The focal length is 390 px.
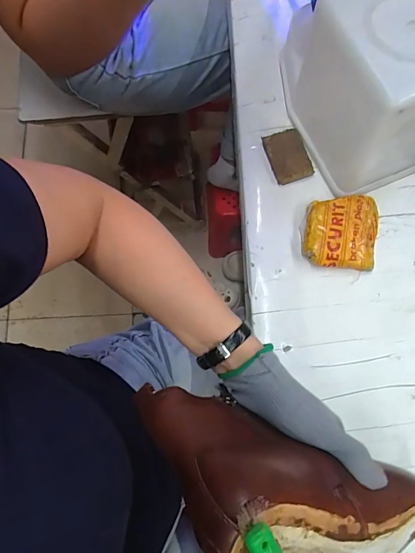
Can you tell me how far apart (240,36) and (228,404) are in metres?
0.543

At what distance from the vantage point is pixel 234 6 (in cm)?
60.6

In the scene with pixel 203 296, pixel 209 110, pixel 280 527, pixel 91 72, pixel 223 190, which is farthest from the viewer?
pixel 209 110

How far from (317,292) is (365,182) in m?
0.150

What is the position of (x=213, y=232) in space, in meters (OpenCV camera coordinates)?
(0.023, -0.134, 1.229)

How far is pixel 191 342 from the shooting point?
12.96 inches

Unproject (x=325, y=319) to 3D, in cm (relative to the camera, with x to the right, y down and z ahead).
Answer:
(14.1, 5.2, 44.9)

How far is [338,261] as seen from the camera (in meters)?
0.453

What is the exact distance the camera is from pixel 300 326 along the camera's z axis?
44.7 centimetres

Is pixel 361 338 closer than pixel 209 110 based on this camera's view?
Yes

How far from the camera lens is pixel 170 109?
2.437ft

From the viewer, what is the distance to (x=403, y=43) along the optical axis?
1.186 feet

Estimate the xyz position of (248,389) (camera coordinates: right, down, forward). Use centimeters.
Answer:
(3.4, 9.4, 31.2)

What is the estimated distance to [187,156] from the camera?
1.068 meters

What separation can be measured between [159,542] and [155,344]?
0.237 metres

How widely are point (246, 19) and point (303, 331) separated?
1.556ft

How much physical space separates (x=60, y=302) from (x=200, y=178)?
66.6 centimetres

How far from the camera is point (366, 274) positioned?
461mm

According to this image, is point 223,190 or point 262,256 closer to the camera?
point 262,256

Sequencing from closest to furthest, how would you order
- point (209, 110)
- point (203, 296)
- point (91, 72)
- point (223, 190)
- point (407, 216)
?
point (203, 296) → point (407, 216) → point (91, 72) → point (223, 190) → point (209, 110)

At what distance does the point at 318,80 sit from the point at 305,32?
62 millimetres

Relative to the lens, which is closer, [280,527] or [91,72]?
[280,527]

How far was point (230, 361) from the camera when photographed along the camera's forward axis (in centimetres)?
31.9
